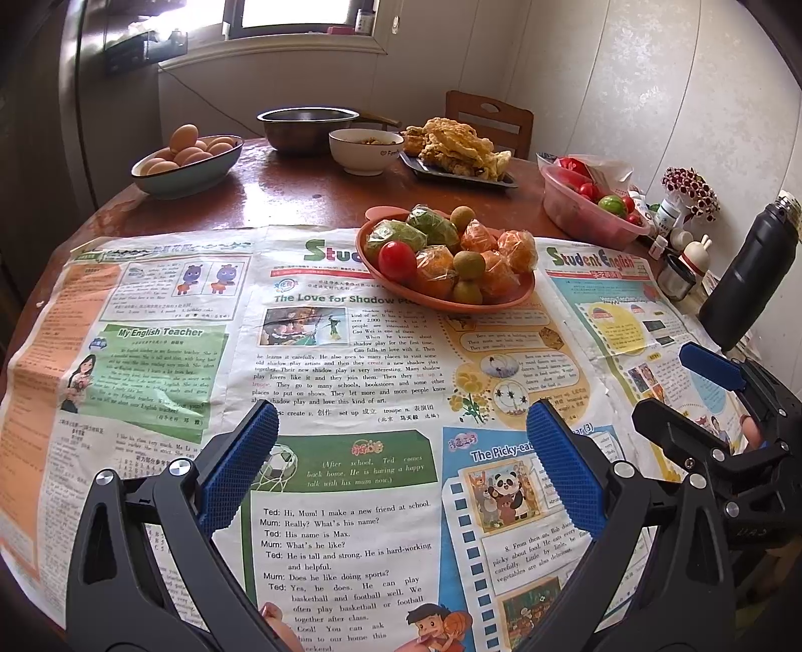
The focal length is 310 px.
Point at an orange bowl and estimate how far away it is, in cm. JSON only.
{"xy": [525, 288], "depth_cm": 24.4}
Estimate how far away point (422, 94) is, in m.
1.075
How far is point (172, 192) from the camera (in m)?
0.306
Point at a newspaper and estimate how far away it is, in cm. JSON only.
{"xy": [402, 517], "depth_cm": 13.3}
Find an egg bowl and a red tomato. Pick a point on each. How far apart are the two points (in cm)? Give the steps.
Egg bowl: pixel (196, 177), depth ≈ 30.9 cm
Red tomato: pixel (396, 257), depth ≈ 21.1 cm
Gap across the image ≈ 30.3 cm
Depth gap = 30.9 - 21.1 = 9.8 cm
Distance = √(gap across the image² + depth gap²) = √(30.3² + 9.8²) = 31.8 cm
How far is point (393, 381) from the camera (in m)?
0.190
